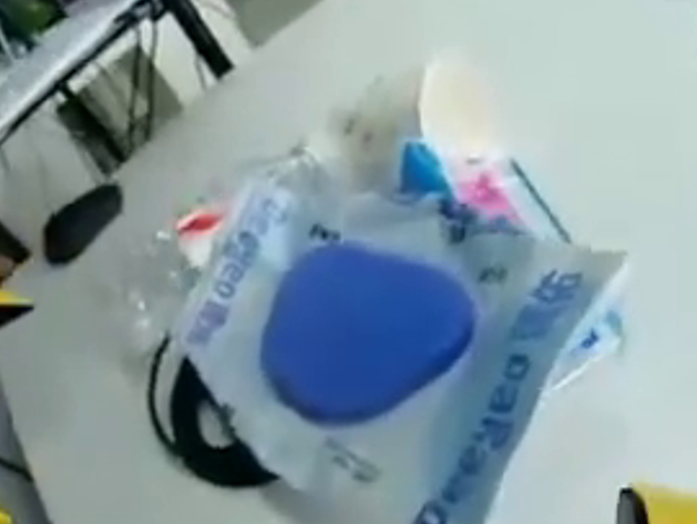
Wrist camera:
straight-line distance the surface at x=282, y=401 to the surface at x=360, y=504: 0.068 m
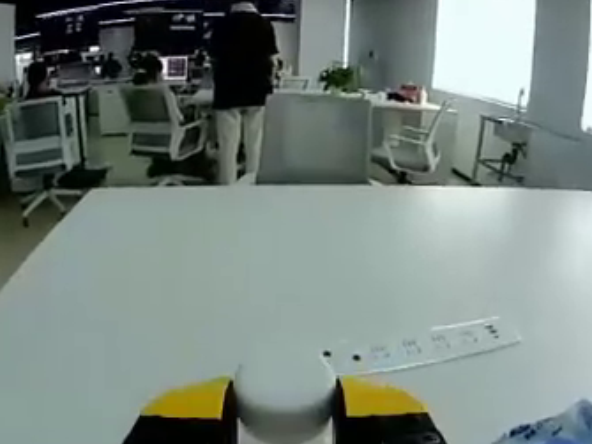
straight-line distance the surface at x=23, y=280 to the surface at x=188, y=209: 0.376 m
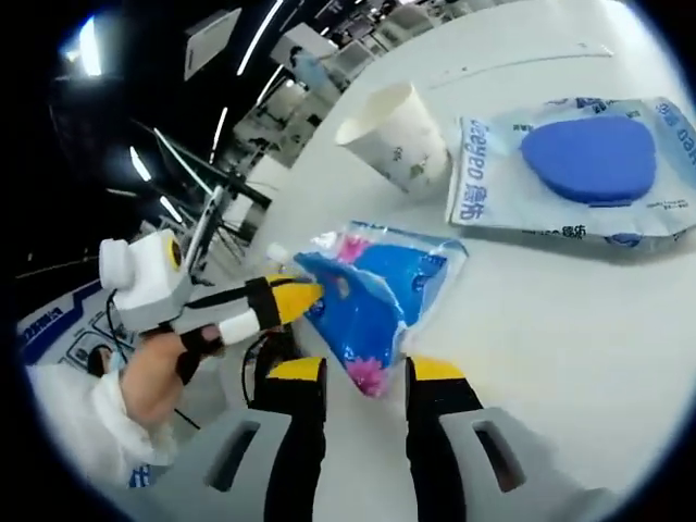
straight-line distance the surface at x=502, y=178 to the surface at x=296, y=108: 4.728 m
